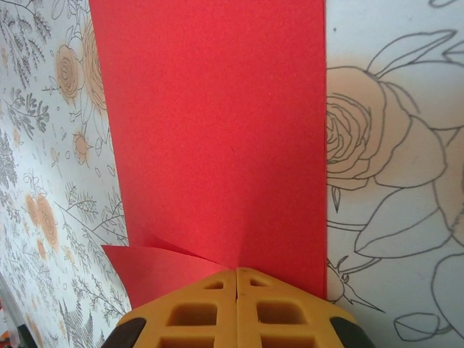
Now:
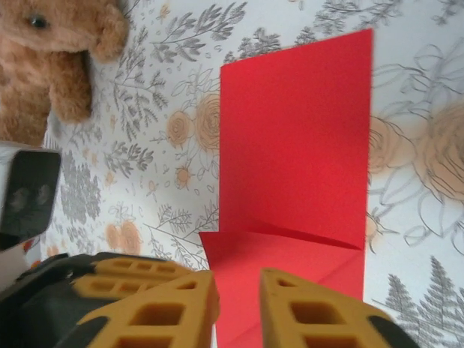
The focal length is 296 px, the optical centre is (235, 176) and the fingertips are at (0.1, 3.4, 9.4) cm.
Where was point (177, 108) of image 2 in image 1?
[61, 40]
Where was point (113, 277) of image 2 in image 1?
out of view
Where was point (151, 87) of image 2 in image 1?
[29, 4]
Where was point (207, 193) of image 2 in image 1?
[108, 175]
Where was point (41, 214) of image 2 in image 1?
out of view
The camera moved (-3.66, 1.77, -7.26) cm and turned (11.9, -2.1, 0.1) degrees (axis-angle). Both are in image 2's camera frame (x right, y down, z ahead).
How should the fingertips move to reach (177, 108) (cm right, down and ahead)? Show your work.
In image 1: (61, 40)
Lens distortion: small
Without the rotation = (61, 40) rotated by (-11.9, 2.1, -0.1) degrees = (86, 111)
Disparity in x = 86 - 177 = -91 px
Pixels from centre = 86 - 235 = -149 px
Depth = (focal length * move right - pixels from centre * move ahead) / disparity = (296 * (-3.66) - (-149) * (-7.26)) / (-91) = (-1083.36 - 1081.74) / (-91) = -2165.1 / (-91) = 23.8 cm
Right of the camera = (x - centre x) * depth / focal length = (177 - 235) * 23.8 / 296 = -4.7 cm
Down from the camera = (y - centre y) * depth / focal length = (108 - 176) * 23.8 / 296 = -5.5 cm
From the fingertips = (right, down, depth) - fingertips = (-4.7, -5.5, 23.8) - (0.1, 3.4, 9.4) = (-4.8, -8.9, 14.4) cm
Would the fingertips close on that exact spot? no
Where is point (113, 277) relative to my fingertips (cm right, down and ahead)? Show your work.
In image 1: out of view, so can't triangulate
Depth by eye ≈ 14.6 cm
Right of the camera = (x - centre x) * depth / focal length = (113 - 235) * 14.6 / 296 = -6.0 cm
Down from the camera = (y - centre y) * depth / focal length = (277 - 176) * 14.6 / 296 = 5.0 cm
From the fingertips = (right, down, depth) - fingertips = (-6.0, 5.0, 14.6) - (0.1, 3.4, 9.4) = (-6.1, 1.6, 5.2) cm
Would the fingertips close on that exact spot? no
